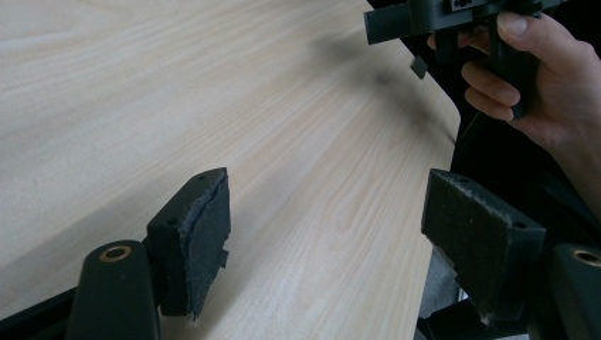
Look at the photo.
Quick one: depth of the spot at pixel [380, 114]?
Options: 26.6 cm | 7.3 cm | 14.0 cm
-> 26.6 cm
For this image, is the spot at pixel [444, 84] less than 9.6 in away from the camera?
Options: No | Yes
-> No
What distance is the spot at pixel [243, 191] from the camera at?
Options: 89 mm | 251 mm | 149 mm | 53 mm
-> 149 mm
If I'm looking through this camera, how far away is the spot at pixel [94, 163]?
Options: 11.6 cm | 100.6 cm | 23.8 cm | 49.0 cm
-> 11.6 cm
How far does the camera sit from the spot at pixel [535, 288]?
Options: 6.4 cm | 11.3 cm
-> 6.4 cm
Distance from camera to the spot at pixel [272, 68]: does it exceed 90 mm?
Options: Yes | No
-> Yes
